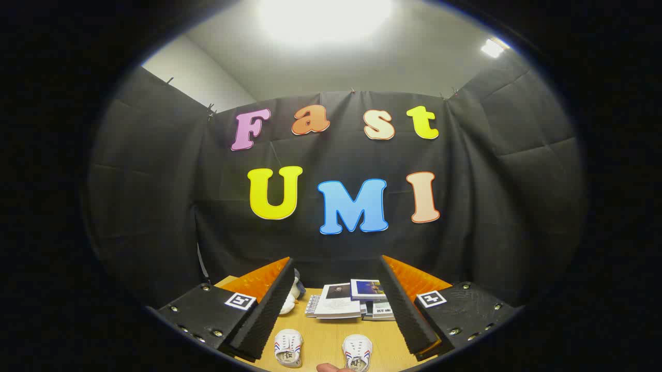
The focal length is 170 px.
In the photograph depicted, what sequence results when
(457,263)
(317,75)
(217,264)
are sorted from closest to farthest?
(457,263), (217,264), (317,75)

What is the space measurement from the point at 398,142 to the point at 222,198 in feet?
3.819

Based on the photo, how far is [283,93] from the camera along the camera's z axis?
2.149 m

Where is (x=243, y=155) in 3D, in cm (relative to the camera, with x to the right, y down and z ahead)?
(-61.5, -27.9, 97.4)

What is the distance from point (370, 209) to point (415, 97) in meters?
0.977

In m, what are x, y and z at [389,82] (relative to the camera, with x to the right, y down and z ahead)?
(0.765, -1.834, 1.869)

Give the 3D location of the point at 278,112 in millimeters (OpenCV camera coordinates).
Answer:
(-407, -643, 1011)

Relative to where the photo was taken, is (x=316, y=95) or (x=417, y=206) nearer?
(x=417, y=206)

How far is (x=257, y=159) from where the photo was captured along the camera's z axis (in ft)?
3.143

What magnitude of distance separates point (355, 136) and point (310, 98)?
49.3 cm

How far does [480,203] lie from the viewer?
26.80 inches

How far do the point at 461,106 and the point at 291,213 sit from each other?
139.9cm

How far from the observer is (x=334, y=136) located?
3.051 feet

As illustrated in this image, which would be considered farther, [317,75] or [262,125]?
[317,75]

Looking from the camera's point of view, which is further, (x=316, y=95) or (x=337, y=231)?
(x=316, y=95)

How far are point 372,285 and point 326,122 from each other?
3.380ft

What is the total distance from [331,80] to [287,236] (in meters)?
2.391

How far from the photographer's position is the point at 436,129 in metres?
0.885

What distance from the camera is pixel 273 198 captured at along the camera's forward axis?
90.7 cm

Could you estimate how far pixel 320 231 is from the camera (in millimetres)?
854

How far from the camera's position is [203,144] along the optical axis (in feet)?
3.370

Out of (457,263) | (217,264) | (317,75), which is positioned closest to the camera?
(457,263)

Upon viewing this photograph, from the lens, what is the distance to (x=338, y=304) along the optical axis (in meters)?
0.508
